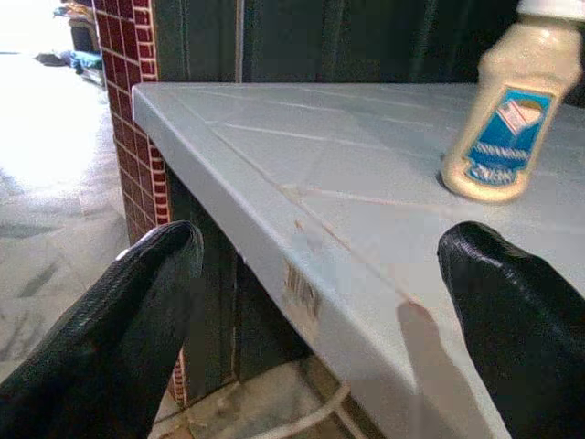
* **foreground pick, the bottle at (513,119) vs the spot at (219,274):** the bottle at (513,119)
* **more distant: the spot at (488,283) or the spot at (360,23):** the spot at (360,23)
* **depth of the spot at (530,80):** 22 centimeters
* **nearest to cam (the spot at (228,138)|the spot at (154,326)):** the spot at (154,326)
